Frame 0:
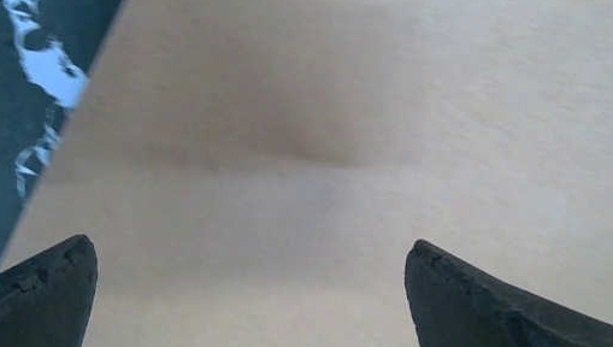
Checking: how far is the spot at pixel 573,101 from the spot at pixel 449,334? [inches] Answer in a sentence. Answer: As the crow flies, the spot at pixel 573,101 to the spot at pixel 449,334 is 4.0in.
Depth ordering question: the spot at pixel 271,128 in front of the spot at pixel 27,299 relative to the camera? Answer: No.
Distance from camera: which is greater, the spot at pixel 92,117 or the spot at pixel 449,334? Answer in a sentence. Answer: When the spot at pixel 92,117 and the spot at pixel 449,334 are compared by camera distance, the farther is the spot at pixel 92,117.
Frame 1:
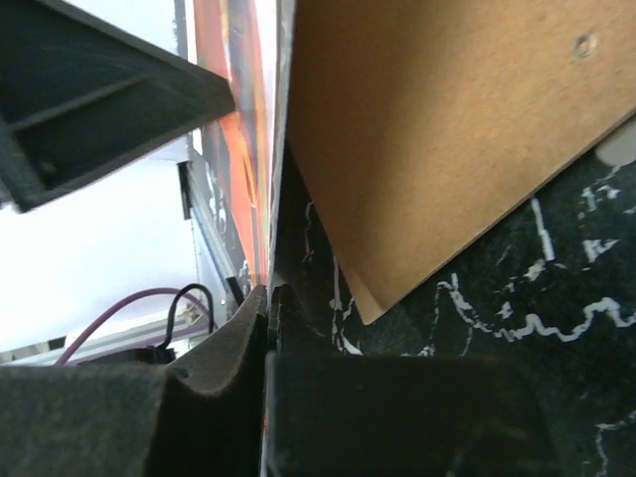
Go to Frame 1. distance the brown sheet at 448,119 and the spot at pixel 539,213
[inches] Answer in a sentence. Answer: Between the brown sheet at 448,119 and the spot at pixel 539,213, the distance is 1.2in.
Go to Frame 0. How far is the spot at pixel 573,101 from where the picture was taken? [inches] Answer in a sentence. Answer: Along the camera's viewing axis, the spot at pixel 573,101 is 7.0in out.
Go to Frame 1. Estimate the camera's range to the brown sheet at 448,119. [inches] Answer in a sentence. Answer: The camera is separated from the brown sheet at 448,119 by 4.2in.
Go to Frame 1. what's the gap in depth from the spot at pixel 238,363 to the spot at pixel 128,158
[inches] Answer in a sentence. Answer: From the viewpoint, the spot at pixel 128,158 is farther than the spot at pixel 238,363 by approximately 2.8in.
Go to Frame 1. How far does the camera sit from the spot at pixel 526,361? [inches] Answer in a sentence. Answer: The camera depth at the spot at pixel 526,361 is 4.1in.
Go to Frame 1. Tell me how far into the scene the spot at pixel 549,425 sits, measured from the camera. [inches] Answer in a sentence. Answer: The estimated depth of the spot at pixel 549,425 from the camera is 4.0in.
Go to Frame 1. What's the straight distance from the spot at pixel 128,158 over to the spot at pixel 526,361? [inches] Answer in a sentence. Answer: Measured in 3D, the distance from the spot at pixel 128,158 to the spot at pixel 526,361 is 5.4in.
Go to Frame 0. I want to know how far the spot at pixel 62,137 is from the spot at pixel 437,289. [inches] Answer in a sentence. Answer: In the real scene, the spot at pixel 62,137 and the spot at pixel 437,289 are separated by 4.8in, point to point.
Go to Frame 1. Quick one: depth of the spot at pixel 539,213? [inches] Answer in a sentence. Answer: The camera depth at the spot at pixel 539,213 is 3.6in.
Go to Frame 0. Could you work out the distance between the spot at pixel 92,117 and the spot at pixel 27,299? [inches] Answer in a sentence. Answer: The Euclidean distance from the spot at pixel 92,117 to the spot at pixel 27,299 measures 2.9in.
